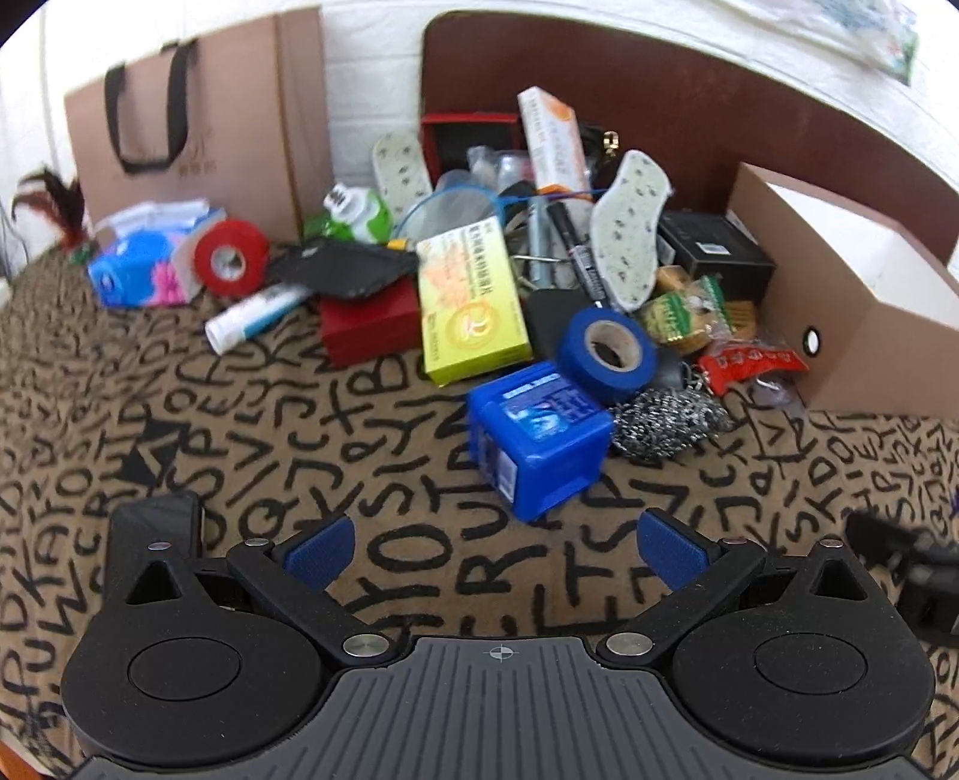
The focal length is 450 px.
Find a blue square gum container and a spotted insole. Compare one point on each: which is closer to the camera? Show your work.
Blue square gum container: at (540, 437), depth ≈ 20.4 cm
Spotted insole: at (401, 174), depth ≈ 44.5 cm
Comparison: 20.4 < 44.5
Answer: blue square gum container
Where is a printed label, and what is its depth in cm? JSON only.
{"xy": [544, 407], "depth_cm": 21.6}
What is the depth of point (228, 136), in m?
0.317
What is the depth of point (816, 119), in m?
0.360
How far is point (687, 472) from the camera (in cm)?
25.6
